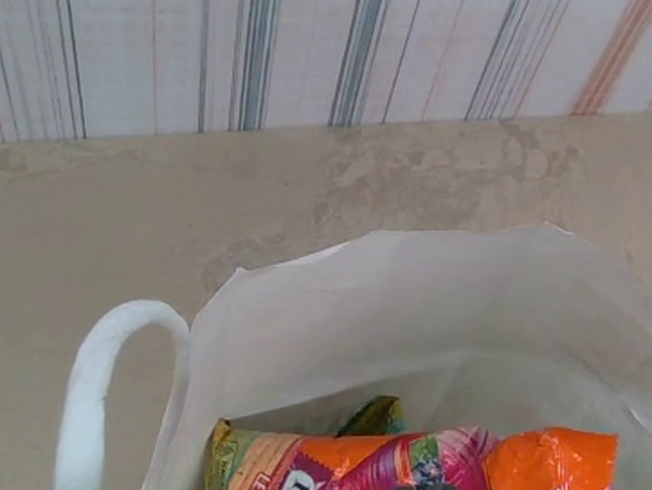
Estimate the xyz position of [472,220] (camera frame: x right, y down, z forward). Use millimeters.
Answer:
(126, -21, 590)

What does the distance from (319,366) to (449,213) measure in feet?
1.072

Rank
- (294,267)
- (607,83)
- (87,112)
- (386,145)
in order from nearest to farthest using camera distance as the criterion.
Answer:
(294,267) → (87,112) → (386,145) → (607,83)

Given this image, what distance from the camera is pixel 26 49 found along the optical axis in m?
0.501

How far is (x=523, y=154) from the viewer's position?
65.7 cm

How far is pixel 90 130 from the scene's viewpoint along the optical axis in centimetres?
56.8

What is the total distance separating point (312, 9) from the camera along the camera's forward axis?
53.4 cm

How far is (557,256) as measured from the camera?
0.249 m

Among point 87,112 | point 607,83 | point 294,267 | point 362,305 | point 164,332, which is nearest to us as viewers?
point 294,267

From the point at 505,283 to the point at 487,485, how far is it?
0.260ft

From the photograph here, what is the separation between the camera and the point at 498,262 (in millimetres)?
262

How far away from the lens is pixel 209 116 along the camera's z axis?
1.925ft

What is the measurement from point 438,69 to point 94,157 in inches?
11.44

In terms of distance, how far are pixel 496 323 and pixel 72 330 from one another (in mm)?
293

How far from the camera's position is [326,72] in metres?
0.584

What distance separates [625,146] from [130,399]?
1.744 feet

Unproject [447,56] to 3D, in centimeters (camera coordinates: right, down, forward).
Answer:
(10.5, -16.2, 60.3)

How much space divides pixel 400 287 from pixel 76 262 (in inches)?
12.07

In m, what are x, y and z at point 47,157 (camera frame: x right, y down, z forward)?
(-0.204, -0.064, 0.552)

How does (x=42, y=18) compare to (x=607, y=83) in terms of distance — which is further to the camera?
(x=607, y=83)

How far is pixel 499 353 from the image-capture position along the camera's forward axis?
0.300 metres

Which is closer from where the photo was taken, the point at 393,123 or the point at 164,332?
the point at 164,332

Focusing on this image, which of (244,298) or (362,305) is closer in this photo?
(244,298)
